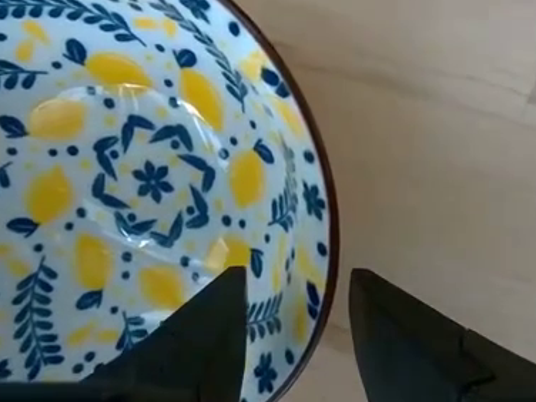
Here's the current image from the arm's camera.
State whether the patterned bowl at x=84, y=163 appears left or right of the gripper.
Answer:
left
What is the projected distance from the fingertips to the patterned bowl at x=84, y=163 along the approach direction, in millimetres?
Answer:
51 mm
